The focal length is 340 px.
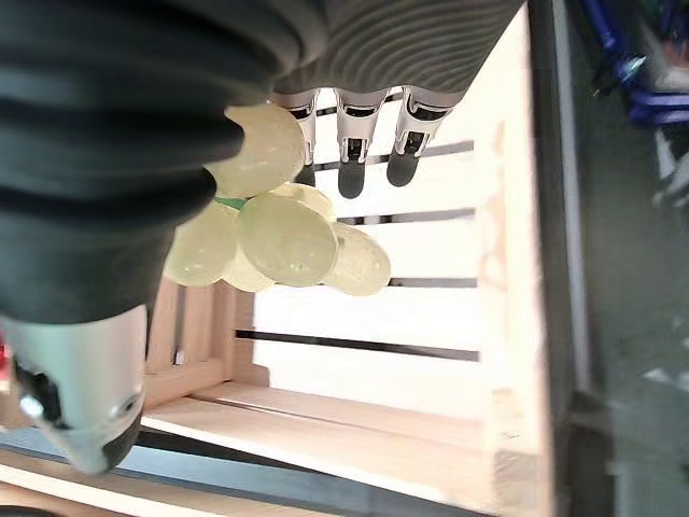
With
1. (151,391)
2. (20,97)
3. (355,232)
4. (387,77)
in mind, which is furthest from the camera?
(151,391)

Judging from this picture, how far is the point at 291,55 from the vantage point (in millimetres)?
61

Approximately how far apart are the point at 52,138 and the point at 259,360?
1.359 feet

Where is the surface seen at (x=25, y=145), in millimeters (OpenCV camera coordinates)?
(-39, -17, 43)

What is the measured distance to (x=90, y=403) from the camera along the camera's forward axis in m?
0.066

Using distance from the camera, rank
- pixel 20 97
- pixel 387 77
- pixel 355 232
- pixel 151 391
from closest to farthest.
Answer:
pixel 20 97, pixel 387 77, pixel 355 232, pixel 151 391

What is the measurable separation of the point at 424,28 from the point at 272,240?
63 mm

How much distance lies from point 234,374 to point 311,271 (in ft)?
1.225

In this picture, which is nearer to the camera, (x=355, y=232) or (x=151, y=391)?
(x=355, y=232)

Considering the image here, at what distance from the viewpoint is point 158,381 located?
34.8 cm

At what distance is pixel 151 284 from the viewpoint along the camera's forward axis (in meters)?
0.067

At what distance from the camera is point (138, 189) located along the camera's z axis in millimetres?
52

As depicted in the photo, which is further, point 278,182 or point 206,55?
point 278,182

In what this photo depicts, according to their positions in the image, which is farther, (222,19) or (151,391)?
(151,391)

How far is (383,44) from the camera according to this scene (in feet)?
0.239

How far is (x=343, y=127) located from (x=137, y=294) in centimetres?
11.0

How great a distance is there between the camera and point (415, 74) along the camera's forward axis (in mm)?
86

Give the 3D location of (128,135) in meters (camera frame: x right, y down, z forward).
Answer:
(-0.028, -0.019, 0.047)

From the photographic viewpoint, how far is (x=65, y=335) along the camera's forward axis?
58mm

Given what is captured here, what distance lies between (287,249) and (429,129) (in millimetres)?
80

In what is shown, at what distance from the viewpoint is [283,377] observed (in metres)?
0.417

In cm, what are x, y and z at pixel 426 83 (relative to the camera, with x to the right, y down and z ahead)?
(2.6, -5.2, 9.2)

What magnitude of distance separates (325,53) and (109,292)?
0.209 ft
